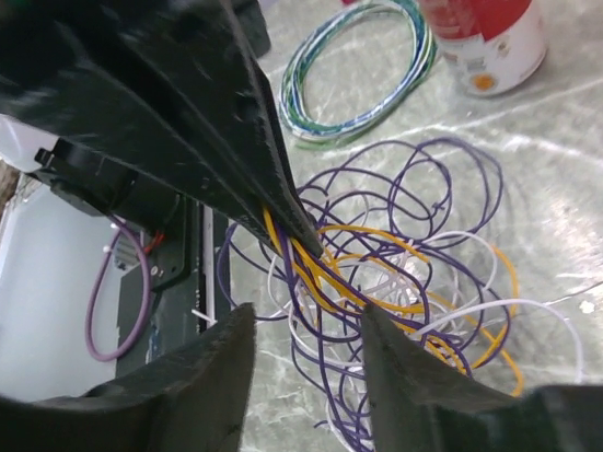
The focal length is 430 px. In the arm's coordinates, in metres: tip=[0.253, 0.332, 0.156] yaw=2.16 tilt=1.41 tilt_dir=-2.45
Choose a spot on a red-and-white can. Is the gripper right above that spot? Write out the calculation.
Red-and-white can: at (489, 37)
Going straight down, the gripper lands at: (445, 390)
Error right in the image ~ 0.076 m
Error up in the image ~ 0.197 m
Image right, in the arm's axes = (cos(yaw), sin(yaw)) = (cos(2.16), sin(2.16)) = (-0.556, 0.831)
Image up, in the arm's axes = (-sin(yaw), cos(yaw)) = (-0.831, -0.556)
Move = error right * image right + error up * image up = 0.076 * (-0.556, 0.831) + 0.197 * (-0.831, -0.556) = (-0.206, -0.046) m
Goal = tip + move = (0.253, 0.332) + (-0.206, -0.046) = (0.047, 0.286) m
Length of the move = sqrt((-0.206)**2 + (-0.046)**2) = 0.211 m
Lined up (within 0.02 m)? 0.211 >= 0.02, so no
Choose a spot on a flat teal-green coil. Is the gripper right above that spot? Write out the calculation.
Flat teal-green coil: at (358, 77)
Going straight down, the gripper lands at: (445, 390)
Error right in the image ~ -0.042 m
Error up in the image ~ 0.295 m
Image right, in the arm's axes = (cos(yaw), sin(yaw)) = (cos(2.16), sin(2.16)) = (-0.556, 0.831)
Image up, in the arm's axes = (-sin(yaw), cos(yaw)) = (-0.831, -0.556)
Move = error right * image right + error up * image up = -0.042 * (-0.556, 0.831) + 0.295 * (-0.831, -0.556) = (-0.222, -0.199) m
Goal = tip + move = (0.253, 0.332) + (-0.222, -0.199) = (0.031, 0.133) m
Length of the move = sqrt((-0.222)**2 + (-0.199)**2) = 0.298 m
Lined up (within 0.02 m)? 0.298 >= 0.02, so no
